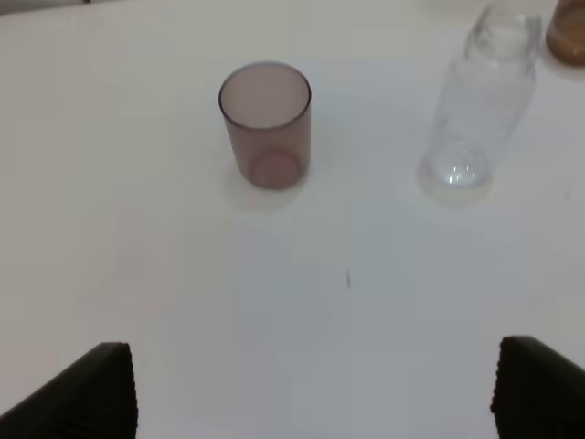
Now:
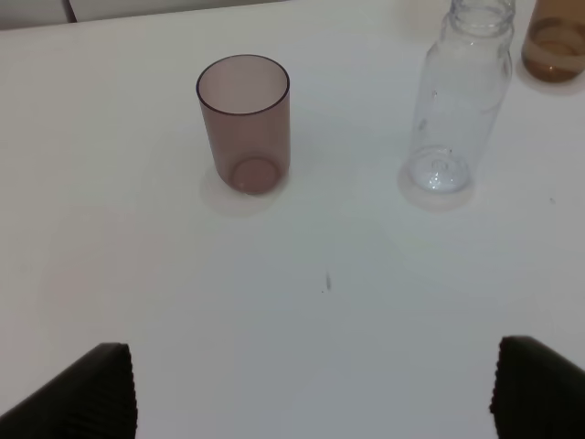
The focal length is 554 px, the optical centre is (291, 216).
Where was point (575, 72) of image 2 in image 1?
out of view
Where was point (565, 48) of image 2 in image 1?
out of view
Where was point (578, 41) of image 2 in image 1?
out of view
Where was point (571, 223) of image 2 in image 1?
out of view
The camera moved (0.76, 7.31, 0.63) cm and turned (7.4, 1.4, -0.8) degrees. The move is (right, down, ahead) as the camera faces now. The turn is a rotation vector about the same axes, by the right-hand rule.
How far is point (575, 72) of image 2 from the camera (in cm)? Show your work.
Same point in image 1: out of view, so can't triangulate
Estimated depth ~ 50.9 cm
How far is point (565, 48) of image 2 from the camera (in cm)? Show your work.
Same point in image 1: out of view, so can't triangulate
Estimated depth ~ 49.3 cm
